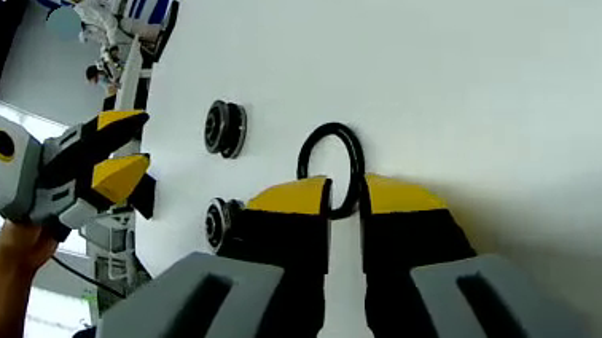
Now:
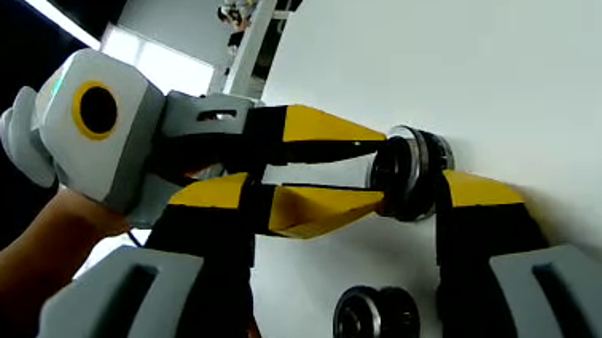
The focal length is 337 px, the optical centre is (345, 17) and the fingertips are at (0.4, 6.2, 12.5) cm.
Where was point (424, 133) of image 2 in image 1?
[231, 103]
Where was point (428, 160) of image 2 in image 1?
[229, 117]
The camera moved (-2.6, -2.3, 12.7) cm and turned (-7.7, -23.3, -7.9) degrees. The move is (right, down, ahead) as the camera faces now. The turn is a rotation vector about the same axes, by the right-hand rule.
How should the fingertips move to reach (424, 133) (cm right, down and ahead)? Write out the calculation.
In image 1: (231, 103)
Lens distortion: small
Corrected for the turn = (231, 103) rotated by (7.7, 23.3, 7.9) degrees = (366, 46)
Parallax in y = 46 − 133 = -87 px
Pixels from centre = 46 − 17 = 29 px
Depth = (focal length × move down − pixels from centre × move ahead) ÷ parallax = (337 × (-2.3) − 29 × 12.7) ÷ (-87) = (-775.1 − 368.3) ÷ (-87) = -1143.4 ÷ (-87) = 13.1 cm
Right of the camera ≈ 3.3 cm
Down from the camera ≈ 4.8 cm
From the fingertips = (right, down, depth) − fingertips = (3.3, 4.8, 13.1) − (0.4, 6.2, 12.5) = (2.9, -1.4, 0.6) cm
If I closed now, would that point be between the fingertips? maybe
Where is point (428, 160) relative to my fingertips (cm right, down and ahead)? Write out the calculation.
In image 1: (229, 117)
Lens distortion: large, but it has little effect on this depth
Corrected for the turn = (229, 117) rotated by (7.7, 23.3, 7.9) degrees = (363, 58)
Parallax in y = 58 − 160 = -102 px
Pixels from centre = 58 − 17 = 41 px
Depth = (focal length × move down − pixels from centre × move ahead) ÷ parallax = (337 × (-2.3) − 41 × 12.7) ÷ (-102) = (-775.1 − 520.7) ÷ (-102) = -1295.8 ÷ (-102) = 12.7 cm
Right of the camera ≈ 3.4 cm
Down from the camera ≈ 5.9 cm
From the fingertips = (right, down, depth) − fingertips = (3.4, 5.9, 12.7) − (0.4, 6.2, 12.5) = (3.0, -0.3, 0.2) cm
If I closed now, would that point be between the fingertips? maybe
